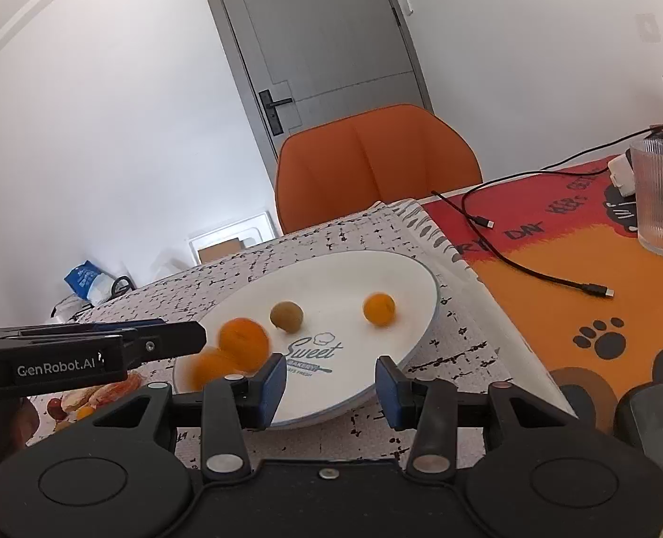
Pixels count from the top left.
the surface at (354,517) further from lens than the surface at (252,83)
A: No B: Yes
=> A
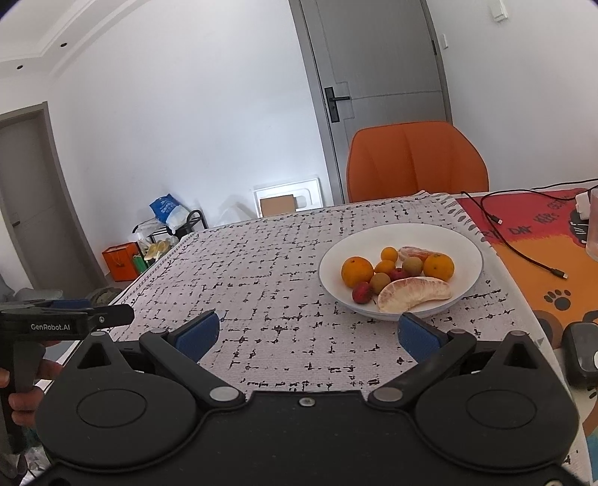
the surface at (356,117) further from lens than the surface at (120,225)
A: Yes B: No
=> B
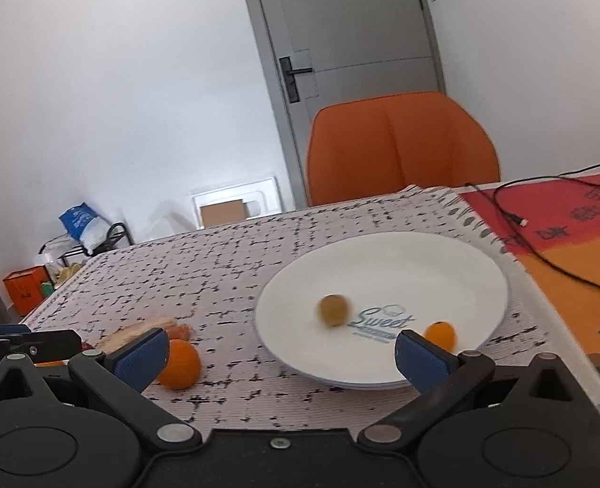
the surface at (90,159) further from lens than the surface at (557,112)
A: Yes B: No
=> A
